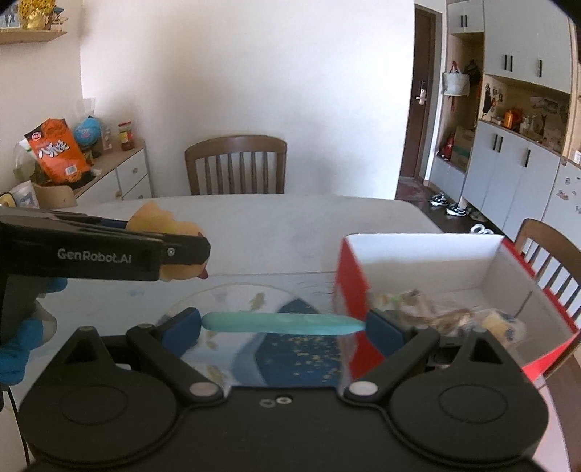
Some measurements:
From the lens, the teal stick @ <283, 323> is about 131 mm away.
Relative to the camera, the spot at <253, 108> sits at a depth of 1100 mm.
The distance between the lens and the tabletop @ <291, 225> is 547 mm.
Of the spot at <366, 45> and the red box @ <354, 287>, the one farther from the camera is the spot at <366, 45>.
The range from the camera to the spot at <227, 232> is 522 mm.
